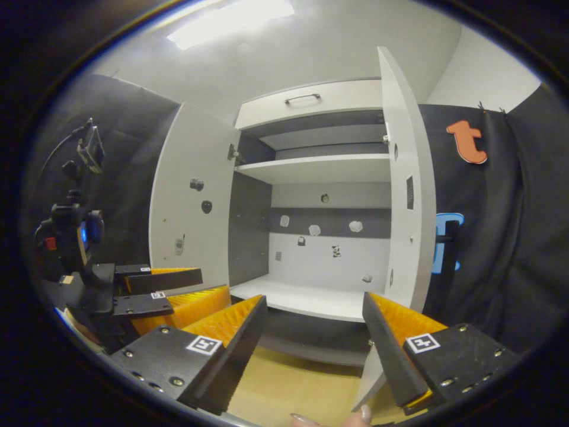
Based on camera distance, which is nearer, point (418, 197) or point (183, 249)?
point (418, 197)

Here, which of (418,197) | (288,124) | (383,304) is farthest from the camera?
(288,124)

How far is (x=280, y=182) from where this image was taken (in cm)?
72.6

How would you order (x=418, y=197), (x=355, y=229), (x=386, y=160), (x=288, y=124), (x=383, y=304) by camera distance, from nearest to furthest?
(x=383, y=304), (x=418, y=197), (x=386, y=160), (x=288, y=124), (x=355, y=229)

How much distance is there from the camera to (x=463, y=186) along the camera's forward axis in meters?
0.46

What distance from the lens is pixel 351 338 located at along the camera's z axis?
48.9cm

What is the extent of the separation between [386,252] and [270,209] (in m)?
0.49

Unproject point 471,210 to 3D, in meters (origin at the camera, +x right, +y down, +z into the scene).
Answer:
(0.674, -0.021, 0.435)

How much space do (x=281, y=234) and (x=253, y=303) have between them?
62.0 centimetres

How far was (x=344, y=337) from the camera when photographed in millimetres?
503

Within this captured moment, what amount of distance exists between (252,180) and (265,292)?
0.45 m

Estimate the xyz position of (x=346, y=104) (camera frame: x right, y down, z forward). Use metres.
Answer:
(0.145, -0.322, 0.391)

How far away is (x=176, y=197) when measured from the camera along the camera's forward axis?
1.297 feet

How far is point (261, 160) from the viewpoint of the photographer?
70.3 cm

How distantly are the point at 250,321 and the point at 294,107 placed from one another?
55.7 cm

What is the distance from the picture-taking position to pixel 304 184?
72.3 centimetres

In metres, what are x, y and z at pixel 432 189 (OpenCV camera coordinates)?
(0.122, -0.024, 0.121)

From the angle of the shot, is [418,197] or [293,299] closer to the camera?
[418,197]

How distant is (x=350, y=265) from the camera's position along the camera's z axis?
24.29 inches

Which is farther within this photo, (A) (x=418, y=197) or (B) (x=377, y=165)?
(B) (x=377, y=165)

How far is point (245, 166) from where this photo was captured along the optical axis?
1.869ft

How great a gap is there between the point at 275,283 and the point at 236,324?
0.66 meters

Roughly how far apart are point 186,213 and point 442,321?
1.00 metres
